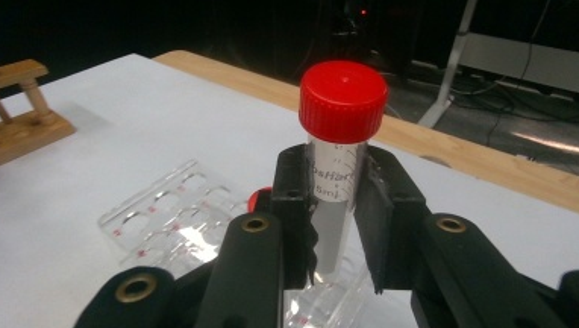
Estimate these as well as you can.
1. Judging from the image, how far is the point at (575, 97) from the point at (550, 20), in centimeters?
51.5 centimeters
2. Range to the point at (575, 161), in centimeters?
131.6 centimeters
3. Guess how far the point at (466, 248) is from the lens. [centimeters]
6.0 centimeters
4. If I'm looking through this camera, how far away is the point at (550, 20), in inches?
55.9 inches
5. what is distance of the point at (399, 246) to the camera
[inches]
2.9 inches
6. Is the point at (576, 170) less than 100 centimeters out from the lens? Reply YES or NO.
NO
